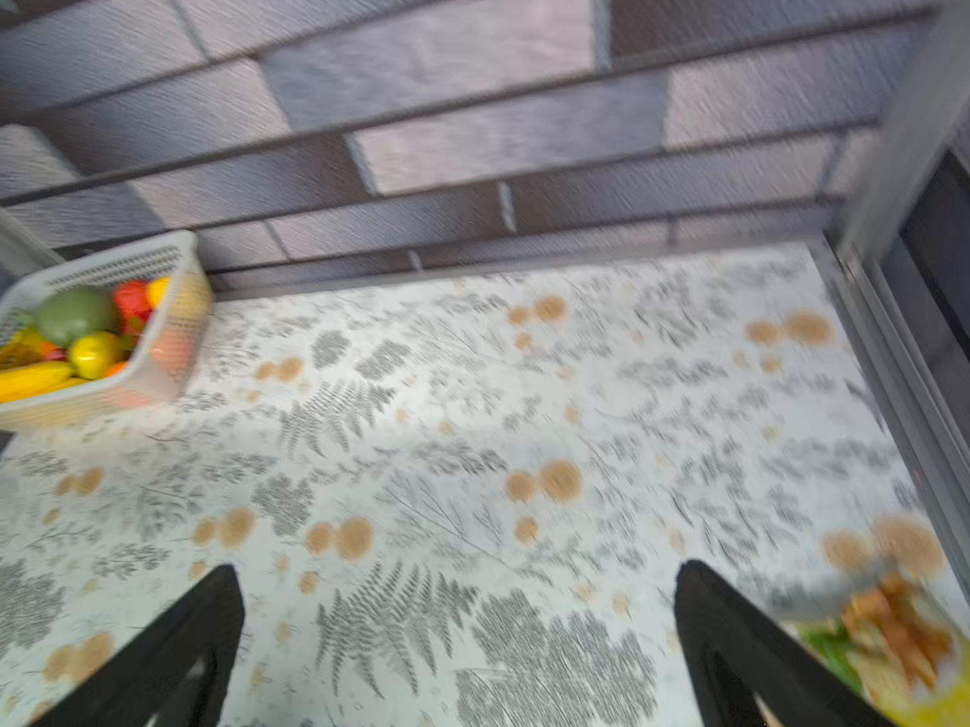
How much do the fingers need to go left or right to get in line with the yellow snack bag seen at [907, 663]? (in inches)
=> 10.9 inches right
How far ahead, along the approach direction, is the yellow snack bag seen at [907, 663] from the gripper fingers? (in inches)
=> 3.9 inches
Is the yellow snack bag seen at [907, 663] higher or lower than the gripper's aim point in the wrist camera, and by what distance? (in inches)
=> 7.9 inches down
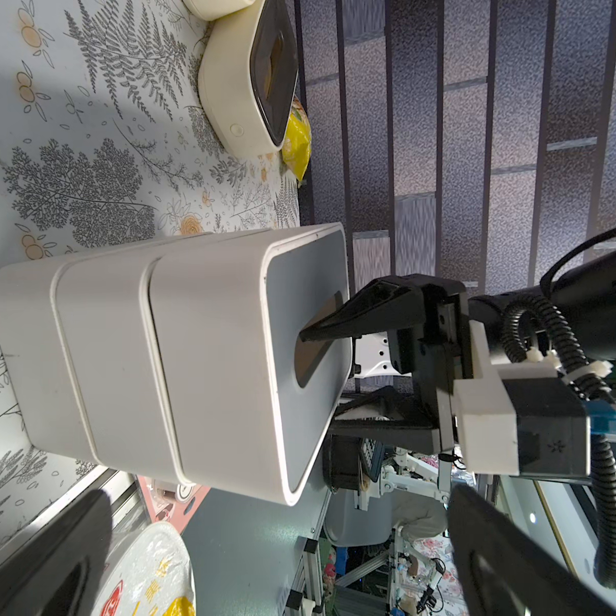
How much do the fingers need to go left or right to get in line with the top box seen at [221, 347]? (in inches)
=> 0.9 inches left
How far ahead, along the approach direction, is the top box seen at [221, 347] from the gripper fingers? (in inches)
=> 2.5 inches
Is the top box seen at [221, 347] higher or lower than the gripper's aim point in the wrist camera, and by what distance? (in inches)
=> 0.2 inches up
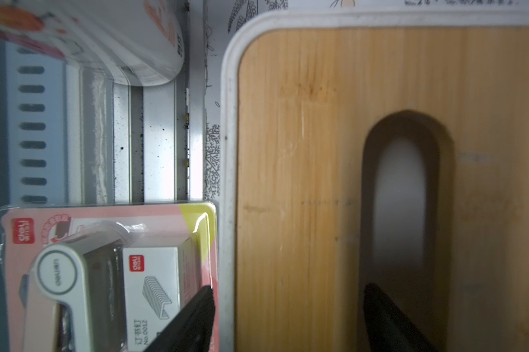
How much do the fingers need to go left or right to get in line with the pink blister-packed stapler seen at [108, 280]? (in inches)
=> 3.8 inches left
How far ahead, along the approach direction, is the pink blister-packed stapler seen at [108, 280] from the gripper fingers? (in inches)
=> 0.6 inches
